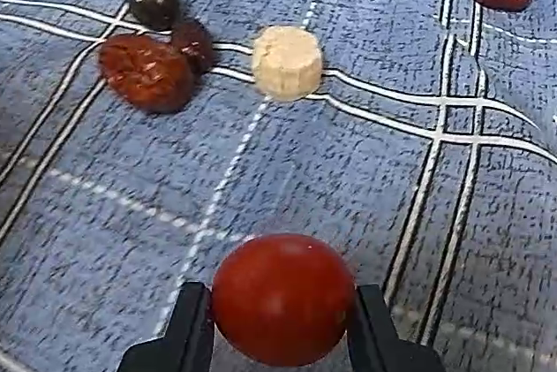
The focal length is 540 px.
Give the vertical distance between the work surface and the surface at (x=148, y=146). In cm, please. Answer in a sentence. It's 0.0 cm up.
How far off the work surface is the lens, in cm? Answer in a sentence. The camera is at 15.8 cm.
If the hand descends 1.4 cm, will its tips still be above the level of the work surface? Yes
